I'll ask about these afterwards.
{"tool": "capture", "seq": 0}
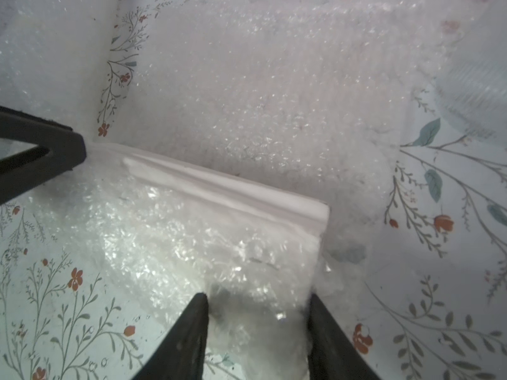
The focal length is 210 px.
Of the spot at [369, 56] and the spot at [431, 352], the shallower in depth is the spot at [431, 352].
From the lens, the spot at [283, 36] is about 0.234m away.
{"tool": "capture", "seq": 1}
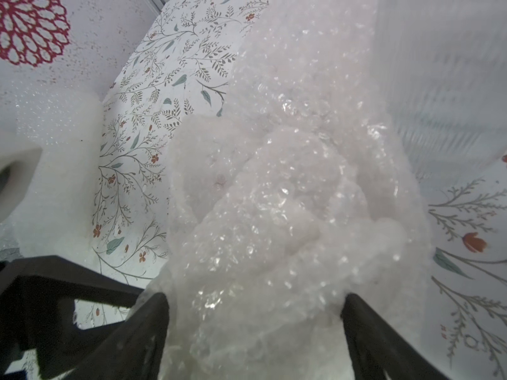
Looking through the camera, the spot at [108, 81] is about 0.516m away.
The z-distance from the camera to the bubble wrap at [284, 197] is 0.103m.
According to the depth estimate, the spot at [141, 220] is 0.277m from the camera.
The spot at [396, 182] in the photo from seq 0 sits 0.162m from the camera.
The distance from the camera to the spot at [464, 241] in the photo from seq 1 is 0.136m.
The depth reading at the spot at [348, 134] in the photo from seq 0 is 0.182m.
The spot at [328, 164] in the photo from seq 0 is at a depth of 0.180m.
